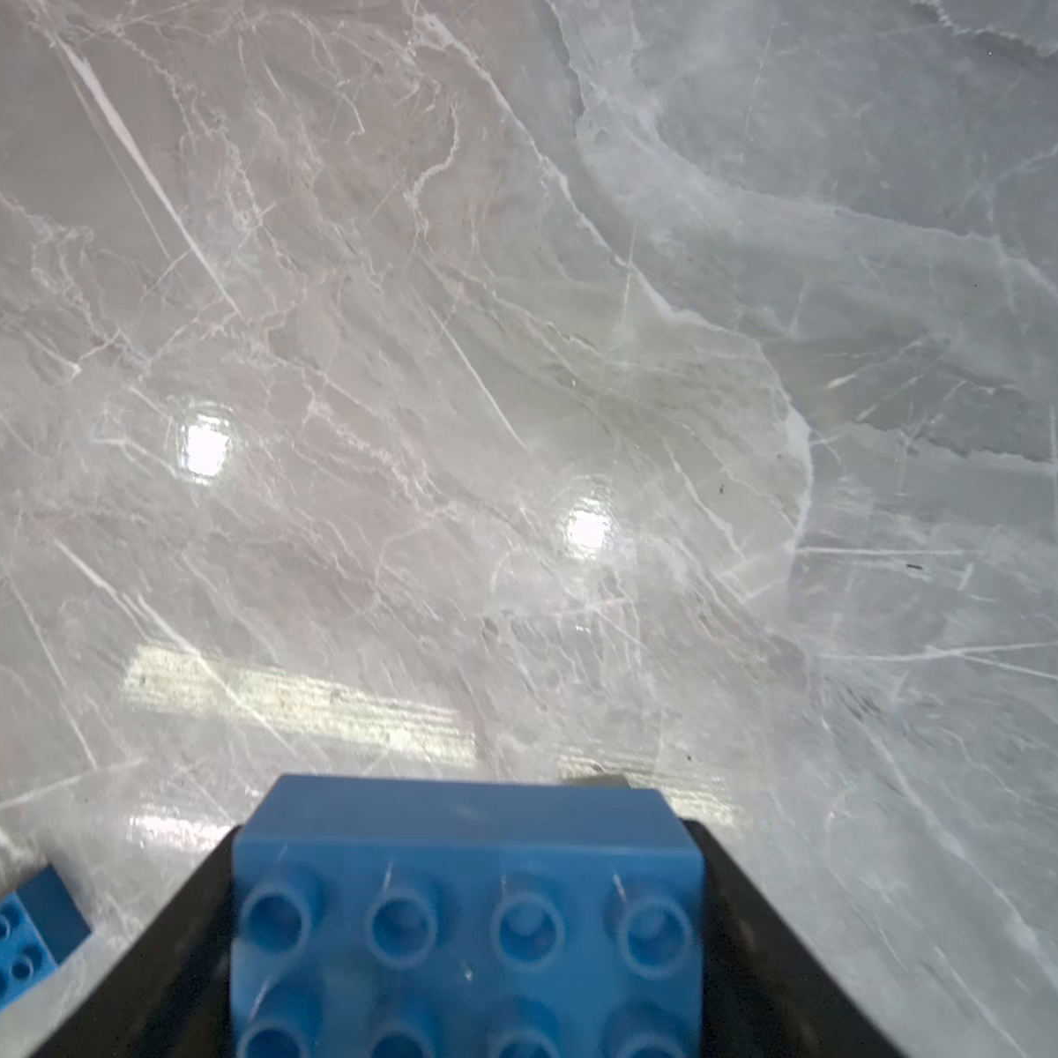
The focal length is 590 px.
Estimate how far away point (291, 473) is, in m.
0.241
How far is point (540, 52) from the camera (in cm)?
24.4
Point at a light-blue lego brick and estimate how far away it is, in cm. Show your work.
Location: (464, 920)
Edge pixels: (238, 916), (700, 916)
Size in pixels = 700 − 238 = 462 px
Real size ≈ 6.0 cm
Depth = focal length × real size ÷ size in pixels = 590 × 6.0 ÷ 462 = 7.7 cm
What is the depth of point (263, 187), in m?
0.245
